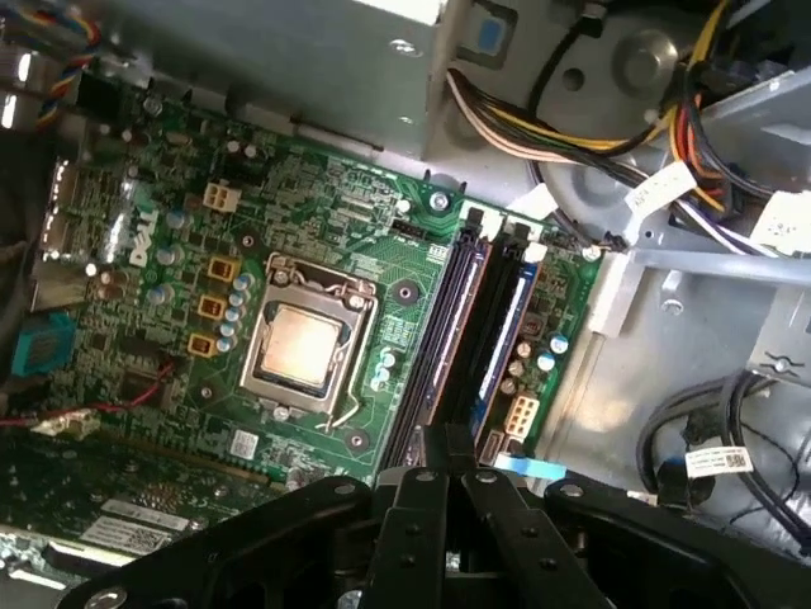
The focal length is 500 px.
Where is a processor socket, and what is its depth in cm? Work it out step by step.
Position in the image: (317, 316)
Edges: (295, 408), (328, 270)
Span in the image = sqrt((328 - 295)^2 + (408 - 270)^2) = 142 px
Actual span ≈ 6.6 cm
Depth = focal length * actual span / span in the image = 500 * 6.6 / 142 = 23.2 cm
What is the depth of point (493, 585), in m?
0.084
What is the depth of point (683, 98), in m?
0.176
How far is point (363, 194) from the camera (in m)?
0.223
